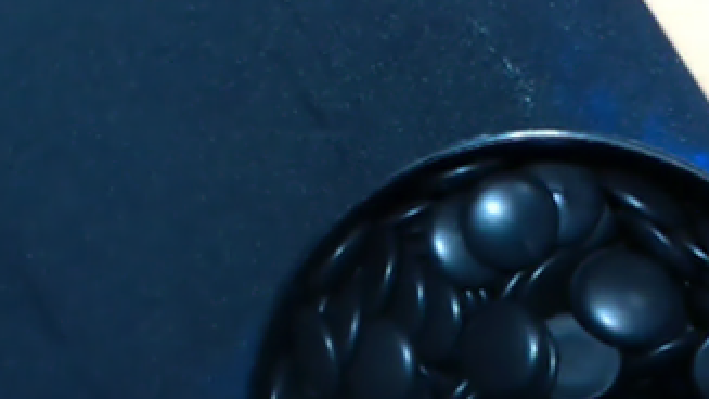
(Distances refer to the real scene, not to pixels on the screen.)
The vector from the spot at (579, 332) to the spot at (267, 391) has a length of 7.0 centimetres.
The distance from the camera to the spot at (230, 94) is 26.6 centimetres.
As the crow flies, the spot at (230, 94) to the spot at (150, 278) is 5.4 centimetres.
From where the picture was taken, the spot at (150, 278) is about 26.8 centimetres away.
